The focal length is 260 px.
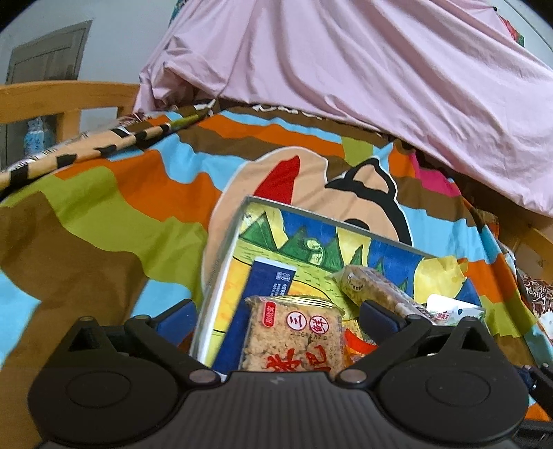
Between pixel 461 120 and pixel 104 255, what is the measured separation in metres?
0.694

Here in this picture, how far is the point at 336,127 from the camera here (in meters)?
0.476

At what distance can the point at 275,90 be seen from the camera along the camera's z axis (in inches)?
20.99

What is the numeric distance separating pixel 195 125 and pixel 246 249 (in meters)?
0.270

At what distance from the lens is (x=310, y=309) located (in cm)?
19.9

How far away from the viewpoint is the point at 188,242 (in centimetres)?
23.3

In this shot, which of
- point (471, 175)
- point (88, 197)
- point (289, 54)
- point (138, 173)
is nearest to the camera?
point (88, 197)

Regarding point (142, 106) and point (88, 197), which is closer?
point (88, 197)

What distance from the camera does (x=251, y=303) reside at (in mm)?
198

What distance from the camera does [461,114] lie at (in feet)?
1.427

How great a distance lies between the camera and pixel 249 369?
154 mm

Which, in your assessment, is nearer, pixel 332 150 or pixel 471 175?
pixel 332 150

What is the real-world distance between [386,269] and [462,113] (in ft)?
1.509

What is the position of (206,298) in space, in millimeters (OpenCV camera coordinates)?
(-57, 46, 192)

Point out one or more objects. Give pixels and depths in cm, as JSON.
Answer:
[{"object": "striped cartoon bedsheet", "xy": [104, 207], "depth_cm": 20.2}, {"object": "printed box", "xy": [221, 266], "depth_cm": 23.6}, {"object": "crumbly pork-floss cake", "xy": [294, 337], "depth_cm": 17.8}]

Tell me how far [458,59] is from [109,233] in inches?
30.62

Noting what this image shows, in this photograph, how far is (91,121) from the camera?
37.6 cm

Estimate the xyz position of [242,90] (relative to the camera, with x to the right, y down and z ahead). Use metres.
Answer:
(-0.089, -0.372, 0.556)
